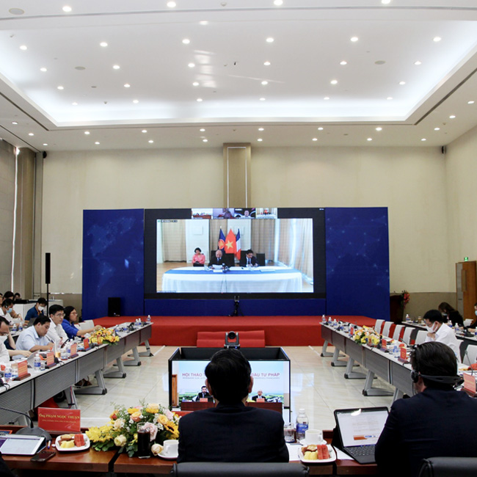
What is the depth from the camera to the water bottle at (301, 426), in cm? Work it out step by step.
Edge pixels: (302, 408), (302, 439)
Real size parallel to the image plane ≈ 16.5 cm
Size in the image = 439 - 408 = 31 px
Focal length ≈ 470 px
Depth = focal length × real size / size in the image = 470 × 16.5 / 31 = 250.2 cm
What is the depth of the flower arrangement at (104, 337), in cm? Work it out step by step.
Edge pixels: (89, 339), (119, 336)
Real size parallel to the image plane ≈ 40.2 cm
Size in the image = √((119 - 89)² + (339 - 336)²) = 30 px
Depth = focal length × real size / size in the image = 470 × 40.2 / 30 = 629.8 cm
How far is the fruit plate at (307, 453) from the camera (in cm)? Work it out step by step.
Edge pixels: (297, 454), (336, 454)
Real size parallel to the image plane ≈ 18.4 cm
Size in the image = 336 - 297 = 39 px
Depth = focal length × real size / size in the image = 470 × 18.4 / 39 = 221.7 cm
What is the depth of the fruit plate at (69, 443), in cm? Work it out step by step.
Edge pixels: (54, 443), (89, 441)
Real size parallel to the image plane ≈ 17.9 cm
Size in the image = √((89 - 54)² + (443 - 441)²) = 35 px
Depth = focal length × real size / size in the image = 470 × 17.9 / 35 = 240.4 cm
